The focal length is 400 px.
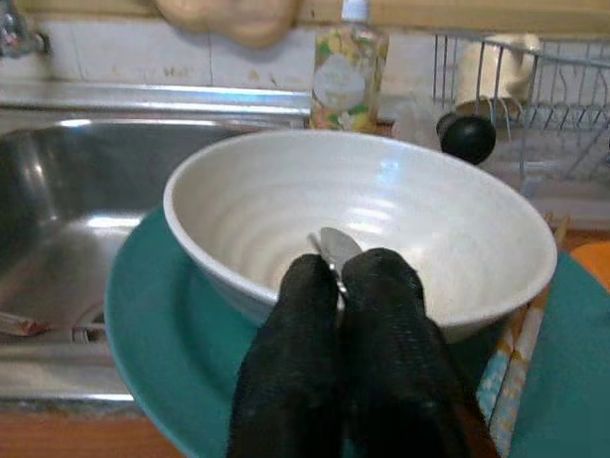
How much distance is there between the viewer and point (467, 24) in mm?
531

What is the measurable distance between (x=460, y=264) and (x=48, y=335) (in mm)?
414

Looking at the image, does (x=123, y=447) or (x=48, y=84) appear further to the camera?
(x=48, y=84)

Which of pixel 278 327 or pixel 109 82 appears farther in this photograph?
pixel 109 82

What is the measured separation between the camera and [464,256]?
19.7cm

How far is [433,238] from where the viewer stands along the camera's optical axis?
21.7cm

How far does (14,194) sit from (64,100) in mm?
150

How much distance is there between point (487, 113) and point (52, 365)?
46.9 centimetres

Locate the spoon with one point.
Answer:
(333, 248)

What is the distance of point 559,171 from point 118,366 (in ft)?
1.21

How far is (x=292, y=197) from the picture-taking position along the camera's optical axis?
0.23 m

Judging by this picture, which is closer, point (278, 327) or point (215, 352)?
point (278, 327)

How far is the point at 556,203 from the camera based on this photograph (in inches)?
13.16

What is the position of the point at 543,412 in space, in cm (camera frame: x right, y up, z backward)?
(8.4, -6.4, -14.0)

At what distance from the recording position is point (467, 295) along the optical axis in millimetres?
181

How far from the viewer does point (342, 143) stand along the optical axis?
23.9 centimetres

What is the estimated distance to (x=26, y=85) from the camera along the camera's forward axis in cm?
55.9

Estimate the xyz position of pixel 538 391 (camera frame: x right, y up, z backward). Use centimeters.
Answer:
(8.6, -6.0, -14.7)
